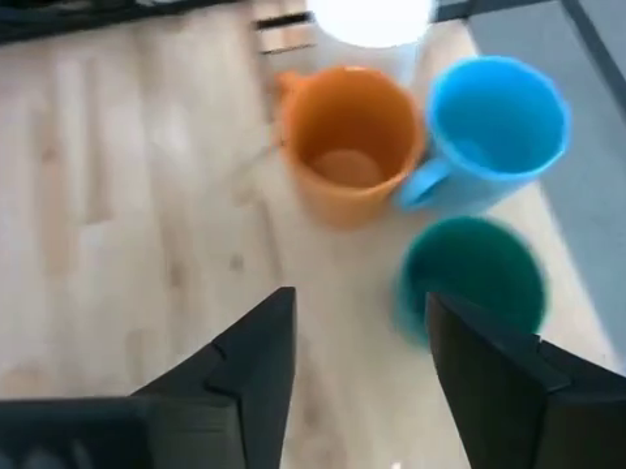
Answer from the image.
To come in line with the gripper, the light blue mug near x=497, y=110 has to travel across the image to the left.
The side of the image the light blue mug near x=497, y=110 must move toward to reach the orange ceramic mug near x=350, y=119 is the left.
